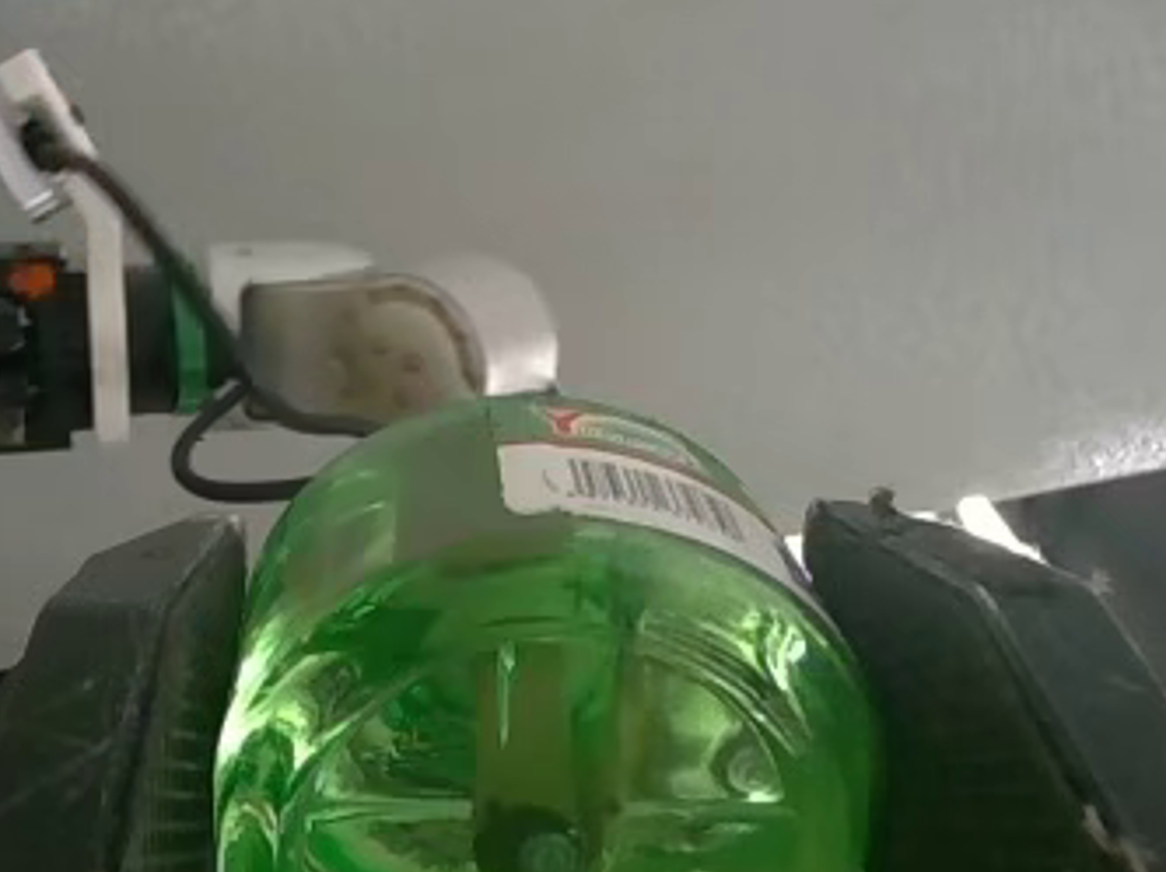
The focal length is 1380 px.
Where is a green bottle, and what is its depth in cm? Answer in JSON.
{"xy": [547, 740], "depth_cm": 8.3}
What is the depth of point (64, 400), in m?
0.381
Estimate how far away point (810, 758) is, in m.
0.081
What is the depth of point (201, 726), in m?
0.082
